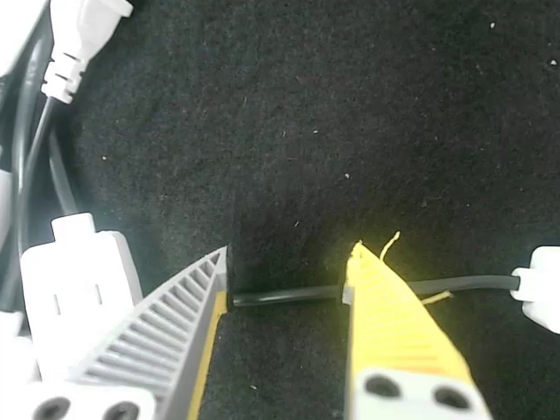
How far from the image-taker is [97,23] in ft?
0.40

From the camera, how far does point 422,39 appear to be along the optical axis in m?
0.14

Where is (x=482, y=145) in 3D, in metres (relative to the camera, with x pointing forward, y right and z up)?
(0.146, 0.072, 0.023)

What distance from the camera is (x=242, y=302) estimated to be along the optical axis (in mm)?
138

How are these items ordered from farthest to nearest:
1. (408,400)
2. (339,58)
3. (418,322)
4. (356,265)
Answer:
(339,58)
(356,265)
(418,322)
(408,400)

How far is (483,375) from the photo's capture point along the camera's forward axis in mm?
149

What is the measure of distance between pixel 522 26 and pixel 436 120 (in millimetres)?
47

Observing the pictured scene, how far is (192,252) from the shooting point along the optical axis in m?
0.14

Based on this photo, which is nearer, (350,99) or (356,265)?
(356,265)

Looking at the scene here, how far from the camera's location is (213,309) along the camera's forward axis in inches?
4.22

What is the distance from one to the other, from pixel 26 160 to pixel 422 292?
0.14 metres

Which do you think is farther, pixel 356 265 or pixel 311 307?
pixel 311 307

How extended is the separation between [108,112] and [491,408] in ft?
0.56

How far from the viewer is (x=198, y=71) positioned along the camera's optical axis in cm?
13.7

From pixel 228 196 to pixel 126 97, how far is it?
4.7 cm

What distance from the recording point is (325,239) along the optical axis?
0.14 metres

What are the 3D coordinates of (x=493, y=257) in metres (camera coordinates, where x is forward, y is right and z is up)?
(0.148, 0.077, -0.017)

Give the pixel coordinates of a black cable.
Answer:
(281, 297)
